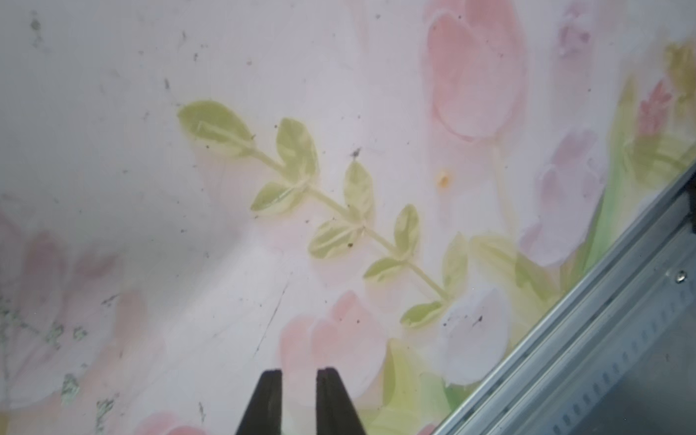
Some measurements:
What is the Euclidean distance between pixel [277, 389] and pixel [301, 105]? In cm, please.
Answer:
Approx. 8.7 centimetres
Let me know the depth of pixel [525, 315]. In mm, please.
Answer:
Approx. 232 millimetres
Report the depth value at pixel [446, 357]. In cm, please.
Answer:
Approx. 20.9 centimetres
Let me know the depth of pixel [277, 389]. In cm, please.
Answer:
Approx. 8.7 centimetres
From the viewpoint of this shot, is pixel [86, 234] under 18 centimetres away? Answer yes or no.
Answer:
Yes
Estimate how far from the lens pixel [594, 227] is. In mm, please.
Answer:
Approx. 234 millimetres
